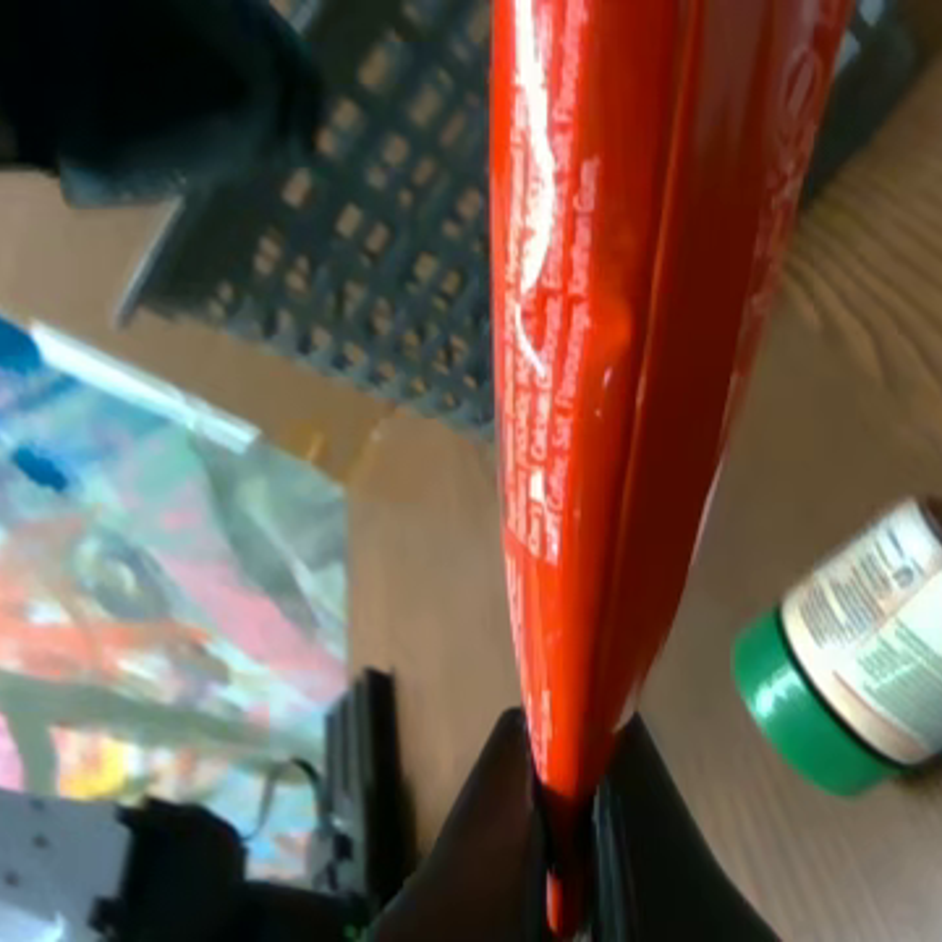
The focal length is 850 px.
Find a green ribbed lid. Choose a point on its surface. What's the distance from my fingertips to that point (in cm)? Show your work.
Where the fingertips would meet: pixel (553, 778), depth ≈ 9.5 cm
Green ribbed lid: pixel (804, 731), depth ≈ 26.6 cm
Forward = object depth − fingertip depth = 26.6 − 9.5 = 17.1 cm
Right of the fingertips ≈ 7.9 cm
Down from the fingertips ≈ 4.8 cm
Distance = √(forward² + right² + down²) = √(17.1² + 7.9² + 4.8²) = 19.4 cm
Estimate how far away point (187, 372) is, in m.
0.861
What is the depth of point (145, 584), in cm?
99.5
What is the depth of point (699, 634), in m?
0.402
